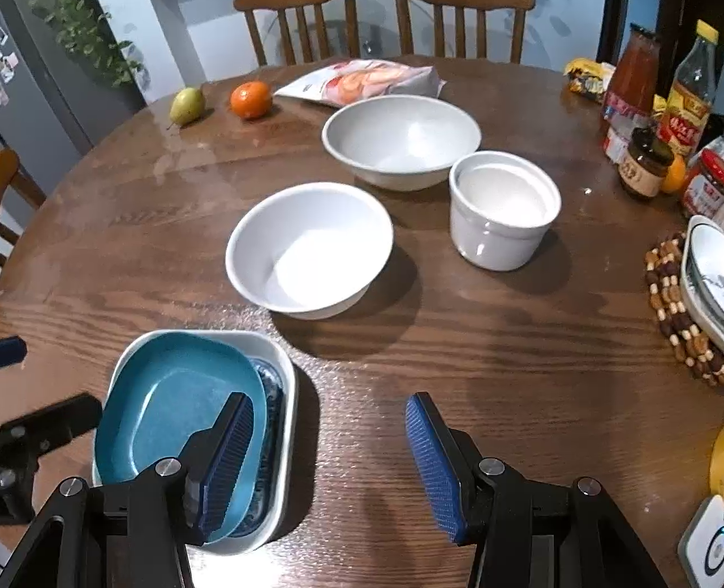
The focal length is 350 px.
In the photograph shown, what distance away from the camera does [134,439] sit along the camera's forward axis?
7.43 inches

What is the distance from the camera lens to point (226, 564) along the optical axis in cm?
15.7

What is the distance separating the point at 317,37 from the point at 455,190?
111.4 cm

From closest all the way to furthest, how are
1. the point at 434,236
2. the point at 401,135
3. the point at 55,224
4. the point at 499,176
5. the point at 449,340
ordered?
the point at 449,340 → the point at 499,176 → the point at 434,236 → the point at 401,135 → the point at 55,224

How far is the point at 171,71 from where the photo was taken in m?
1.047

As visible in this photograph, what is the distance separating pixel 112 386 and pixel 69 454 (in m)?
0.099

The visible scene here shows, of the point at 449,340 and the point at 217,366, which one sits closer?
the point at 217,366

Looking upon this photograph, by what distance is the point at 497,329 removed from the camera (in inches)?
9.20

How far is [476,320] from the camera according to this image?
239 mm

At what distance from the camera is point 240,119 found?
441mm

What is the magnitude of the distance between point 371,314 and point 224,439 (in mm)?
172

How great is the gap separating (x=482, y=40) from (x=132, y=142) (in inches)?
37.83

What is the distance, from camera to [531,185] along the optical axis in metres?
0.241

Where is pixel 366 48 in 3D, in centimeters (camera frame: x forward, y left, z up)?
(114.5, -4.2, 98.1)

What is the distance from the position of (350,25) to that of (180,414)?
119.1cm

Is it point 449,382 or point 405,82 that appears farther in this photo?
point 405,82

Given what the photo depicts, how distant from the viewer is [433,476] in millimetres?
87

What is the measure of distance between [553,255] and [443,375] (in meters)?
0.148

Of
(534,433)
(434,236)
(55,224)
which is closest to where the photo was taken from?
(534,433)

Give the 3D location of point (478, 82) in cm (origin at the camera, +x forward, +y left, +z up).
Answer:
(45.6, -18.9, 33.3)

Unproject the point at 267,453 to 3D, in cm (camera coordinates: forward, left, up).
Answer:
(17.7, 5.2, -9.0)

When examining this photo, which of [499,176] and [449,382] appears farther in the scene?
[499,176]

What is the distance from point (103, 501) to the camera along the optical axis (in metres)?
0.056
